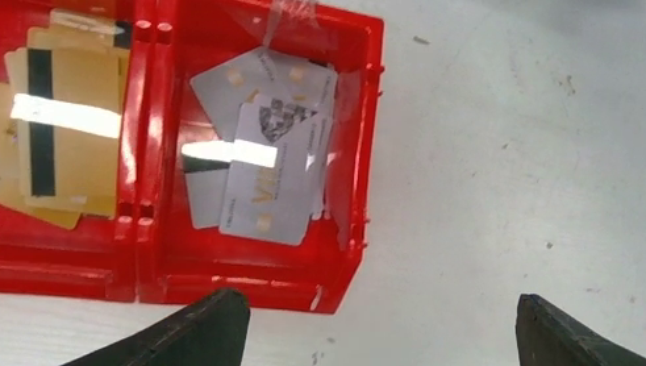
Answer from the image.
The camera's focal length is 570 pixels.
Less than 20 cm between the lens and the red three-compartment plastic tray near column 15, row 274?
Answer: no
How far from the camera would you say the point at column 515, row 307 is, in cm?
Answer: Looks like 42.3 cm.
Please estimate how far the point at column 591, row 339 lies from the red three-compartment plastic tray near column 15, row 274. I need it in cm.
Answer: Best guess: 31.3 cm.
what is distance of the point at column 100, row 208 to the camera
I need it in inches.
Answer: The camera is 14.4 in from the point at column 100, row 208.
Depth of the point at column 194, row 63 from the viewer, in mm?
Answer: Its depth is about 386 mm.
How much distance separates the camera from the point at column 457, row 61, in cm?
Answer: About 42.3 cm.
